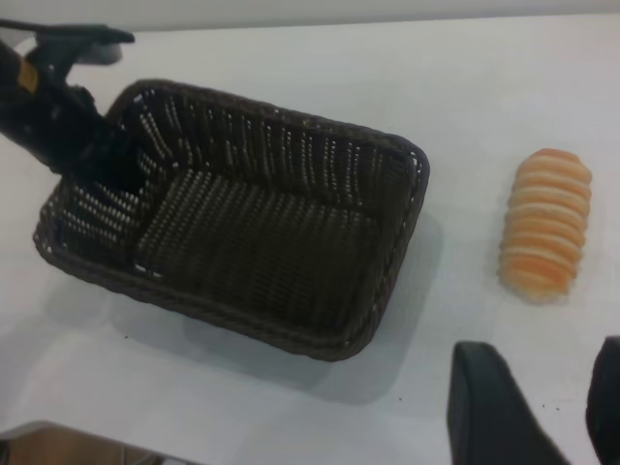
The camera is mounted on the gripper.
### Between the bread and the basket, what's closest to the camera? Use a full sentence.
The bread and the basket differ in depth, and the closer of them is the bread.

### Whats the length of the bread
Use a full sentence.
The longest side of the bread is approximately 0.136 metres.

